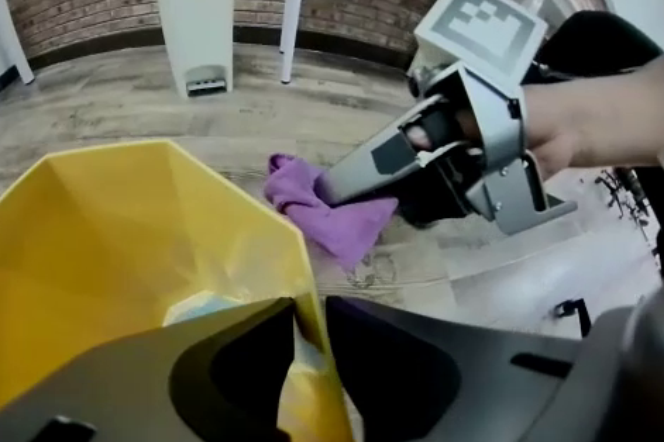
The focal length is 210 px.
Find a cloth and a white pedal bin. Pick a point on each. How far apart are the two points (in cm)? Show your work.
Cloth: pixel (323, 210), depth ≈ 15.3 cm
White pedal bin: pixel (195, 20), depth ≈ 40.6 cm
Offset in the image plane ≈ 54.3 cm
Depth offset = 40.6 - 15.3 = 25.3 cm
Total distance = √(offset in the image plane² + depth offset²) = √(54.3² + 25.3²) = 59.9 cm
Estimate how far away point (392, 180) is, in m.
0.13
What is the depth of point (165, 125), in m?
0.51
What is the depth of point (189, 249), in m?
0.16
